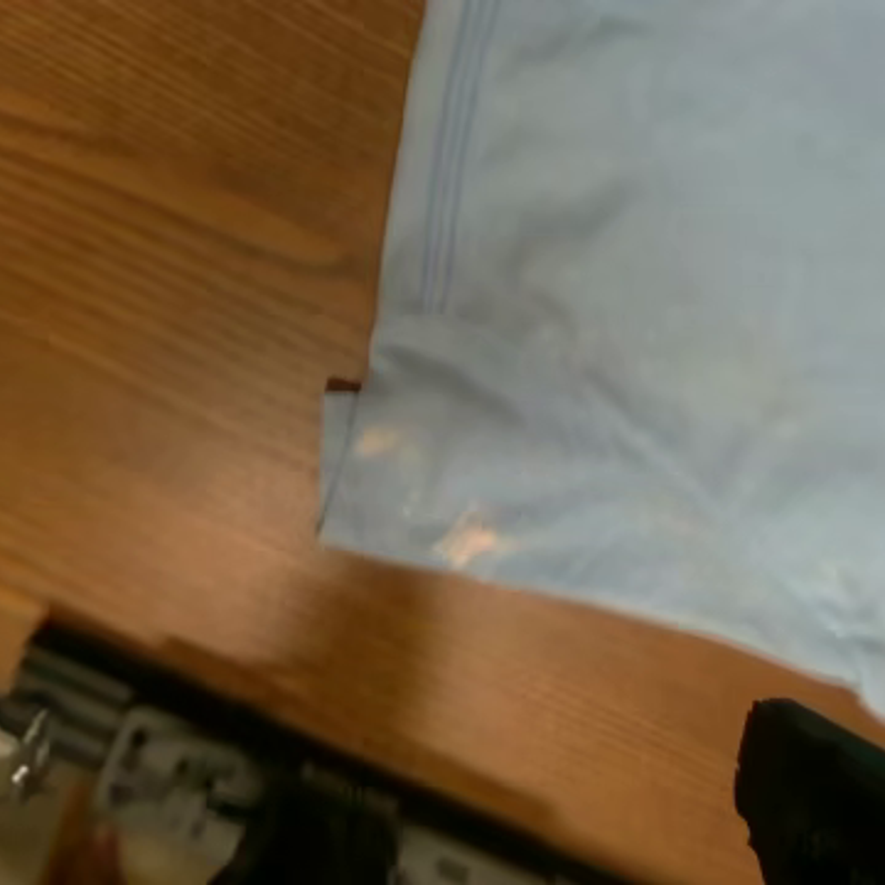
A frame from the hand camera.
The side offset from the fingertips to the light blue T-shirt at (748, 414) works out to 5.2 inches right.
In the pointing direction, the distance still to close between the jaws and the light blue T-shirt is 7.1 inches.
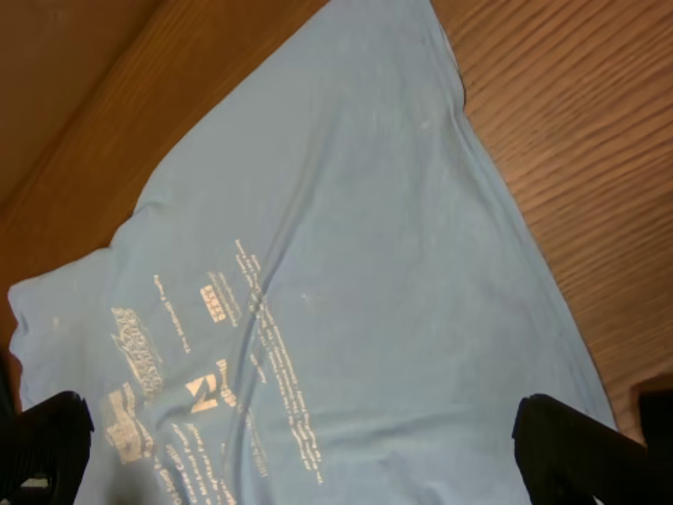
In the pointing direction, the distance still to close between the jaws and the light blue T-shirt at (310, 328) is 11.6 inches.
